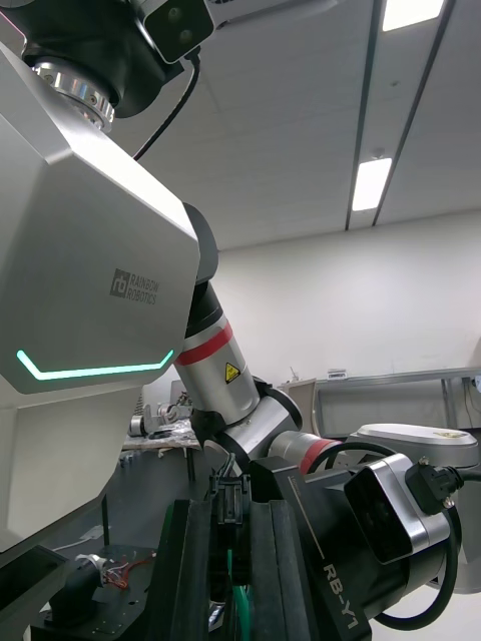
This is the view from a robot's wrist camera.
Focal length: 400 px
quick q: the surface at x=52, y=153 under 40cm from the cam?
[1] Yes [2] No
1
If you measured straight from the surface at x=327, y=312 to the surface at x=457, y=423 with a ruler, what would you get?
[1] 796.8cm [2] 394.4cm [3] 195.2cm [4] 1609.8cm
3
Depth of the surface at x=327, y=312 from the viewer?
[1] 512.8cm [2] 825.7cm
1
